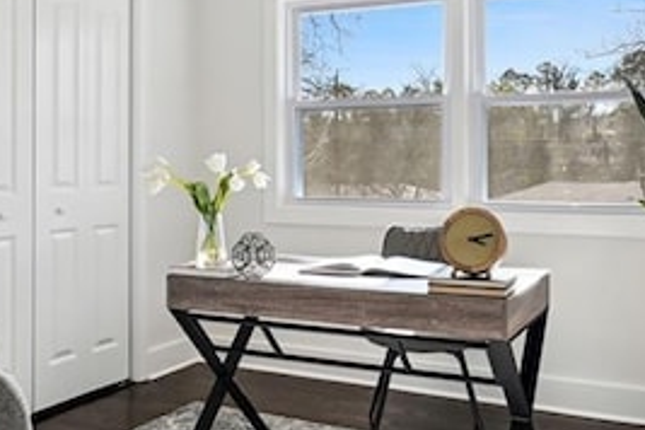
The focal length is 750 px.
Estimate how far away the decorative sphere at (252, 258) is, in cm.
265.8
